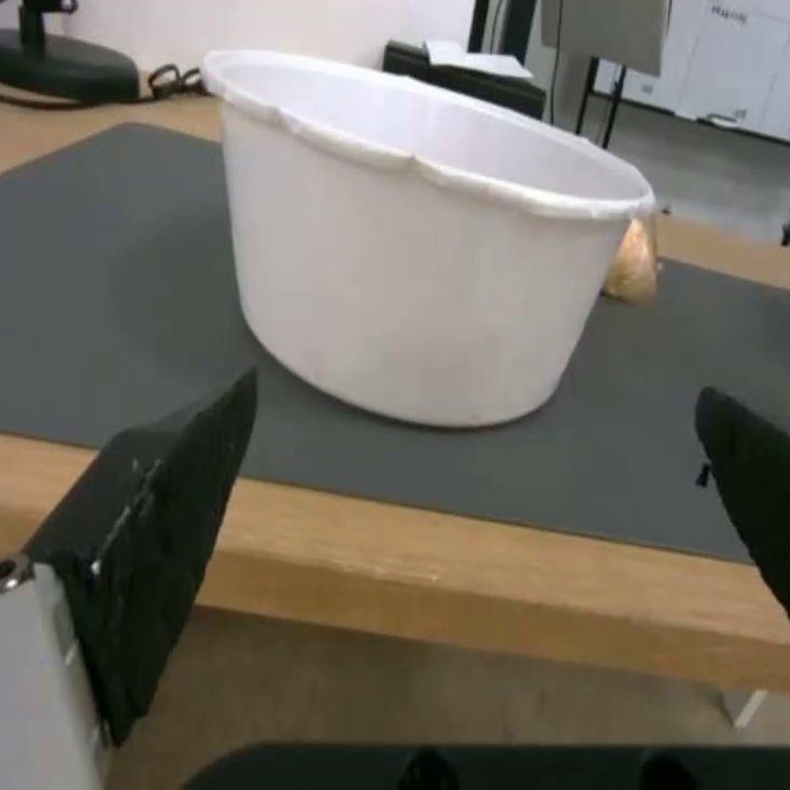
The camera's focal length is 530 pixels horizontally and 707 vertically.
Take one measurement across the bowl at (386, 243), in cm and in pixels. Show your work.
Real size ≈ 17.3 cm
Opposite edges: (227, 193), (591, 309)
Size in the image = √((591 − 227)² + (309 − 193)²) = 382 px
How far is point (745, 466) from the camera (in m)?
0.104
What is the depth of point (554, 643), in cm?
20.8
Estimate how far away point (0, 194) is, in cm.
32.5
